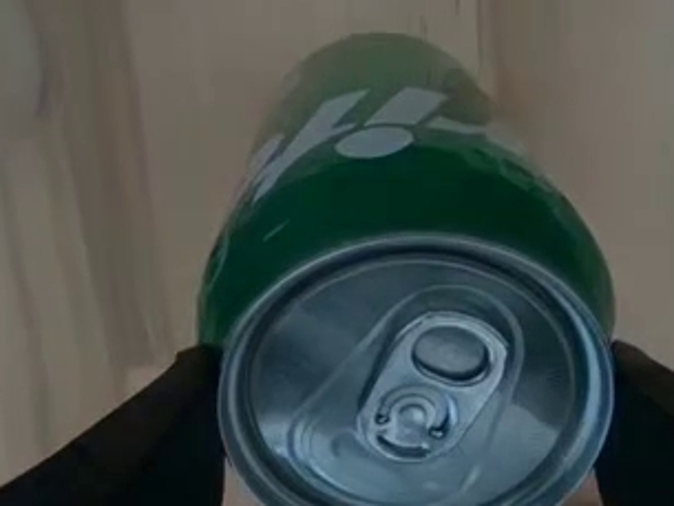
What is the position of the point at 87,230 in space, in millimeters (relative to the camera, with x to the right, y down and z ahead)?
(-84, -7, 237)

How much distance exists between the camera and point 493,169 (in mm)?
97

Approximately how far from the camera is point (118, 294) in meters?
0.243

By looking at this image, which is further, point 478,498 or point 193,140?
point 193,140

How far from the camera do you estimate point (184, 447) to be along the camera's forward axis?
0.264ft

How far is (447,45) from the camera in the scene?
8.55 inches

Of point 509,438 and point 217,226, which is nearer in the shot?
point 509,438

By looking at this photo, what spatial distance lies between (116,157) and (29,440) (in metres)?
0.112

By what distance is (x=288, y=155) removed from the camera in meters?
0.109

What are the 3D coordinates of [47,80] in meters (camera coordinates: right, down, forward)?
(-0.092, -0.055, 0.225)

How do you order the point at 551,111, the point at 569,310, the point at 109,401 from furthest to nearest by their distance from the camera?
the point at 109,401 > the point at 551,111 > the point at 569,310

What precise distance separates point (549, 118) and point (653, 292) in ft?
0.221

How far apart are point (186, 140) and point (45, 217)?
2.19 inches

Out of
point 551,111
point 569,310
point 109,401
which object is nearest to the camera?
point 569,310

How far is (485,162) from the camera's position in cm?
9.7

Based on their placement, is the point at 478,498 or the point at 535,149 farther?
the point at 535,149

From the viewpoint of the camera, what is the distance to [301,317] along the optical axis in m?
0.091

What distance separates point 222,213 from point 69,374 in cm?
8.2

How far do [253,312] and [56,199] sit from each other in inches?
6.59

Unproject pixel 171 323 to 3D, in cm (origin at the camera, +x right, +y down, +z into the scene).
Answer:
(-5.7, 2.4, 24.4)

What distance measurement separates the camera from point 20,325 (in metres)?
0.247

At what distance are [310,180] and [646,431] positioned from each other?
52mm

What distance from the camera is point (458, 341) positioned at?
0.091 m
